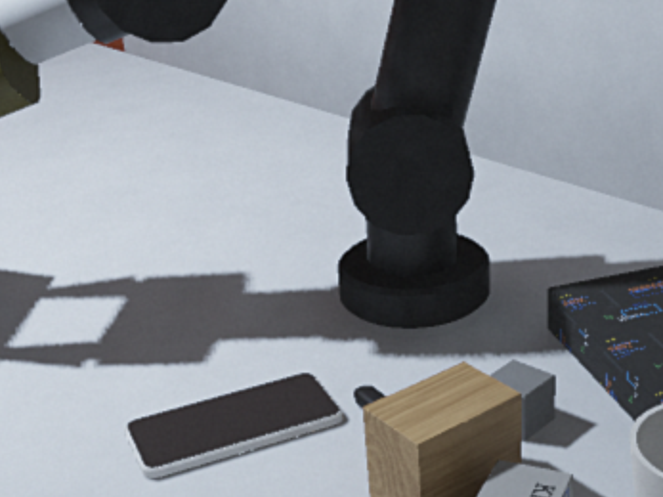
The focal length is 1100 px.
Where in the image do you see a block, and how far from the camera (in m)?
[440, 444], 0.620 m

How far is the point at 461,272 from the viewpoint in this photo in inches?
34.59

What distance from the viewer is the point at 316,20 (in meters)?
1.58

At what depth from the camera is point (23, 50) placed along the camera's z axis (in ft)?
2.67

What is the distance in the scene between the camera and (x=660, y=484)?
50.8 centimetres

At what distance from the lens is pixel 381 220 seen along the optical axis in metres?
0.84

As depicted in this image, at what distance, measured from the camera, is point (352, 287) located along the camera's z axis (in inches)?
34.75

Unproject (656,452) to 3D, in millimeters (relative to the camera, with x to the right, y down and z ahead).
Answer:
(170, 106, 562)

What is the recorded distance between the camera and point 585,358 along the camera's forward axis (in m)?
0.79

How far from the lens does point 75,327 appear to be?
36.26 inches
